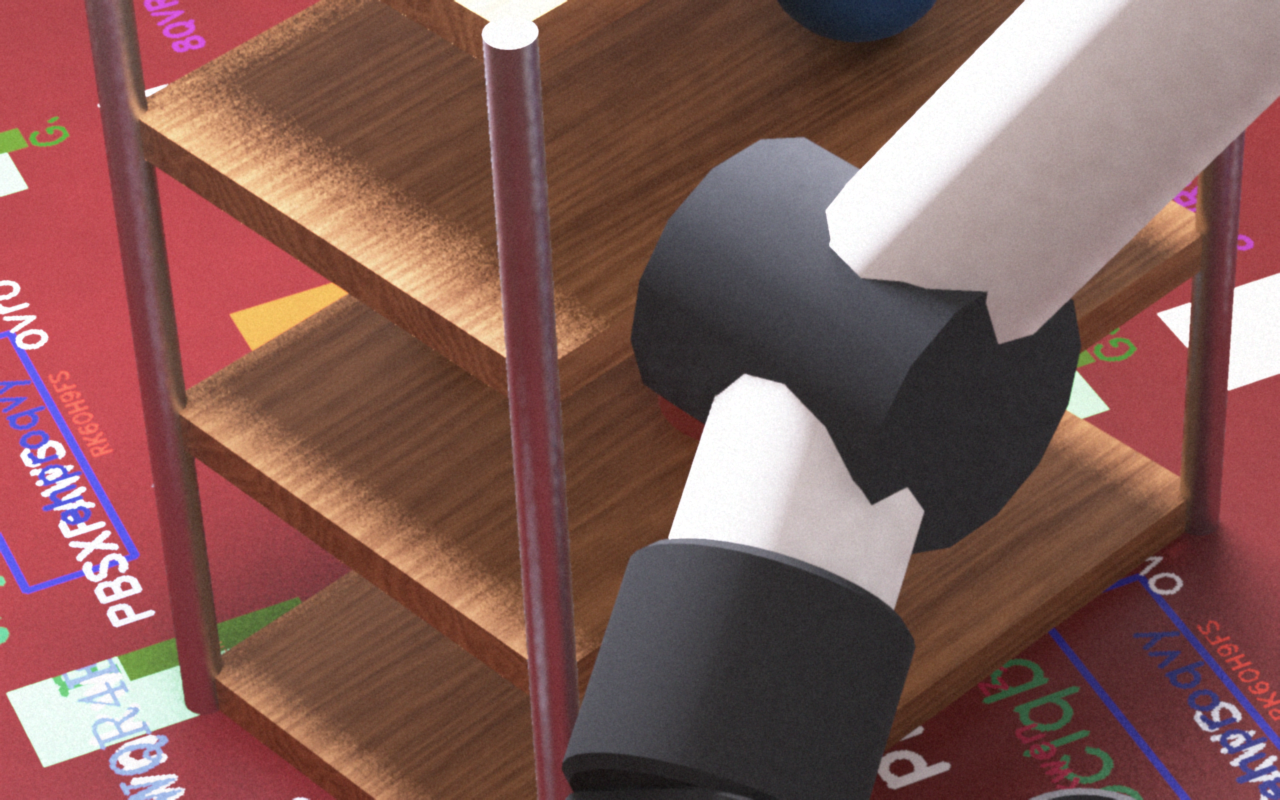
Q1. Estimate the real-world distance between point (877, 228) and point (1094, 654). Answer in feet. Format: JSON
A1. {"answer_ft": 2.0}

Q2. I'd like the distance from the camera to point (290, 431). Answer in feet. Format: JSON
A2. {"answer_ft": 5.0}

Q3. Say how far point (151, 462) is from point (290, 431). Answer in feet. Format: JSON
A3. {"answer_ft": 0.2}

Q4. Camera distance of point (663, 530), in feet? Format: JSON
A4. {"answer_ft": 4.9}

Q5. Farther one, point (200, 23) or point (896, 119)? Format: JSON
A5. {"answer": "point (200, 23)"}

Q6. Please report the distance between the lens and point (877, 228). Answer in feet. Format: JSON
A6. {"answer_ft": 3.5}

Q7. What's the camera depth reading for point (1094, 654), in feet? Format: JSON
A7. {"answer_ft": 5.4}

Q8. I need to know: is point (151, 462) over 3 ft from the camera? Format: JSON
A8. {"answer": true}

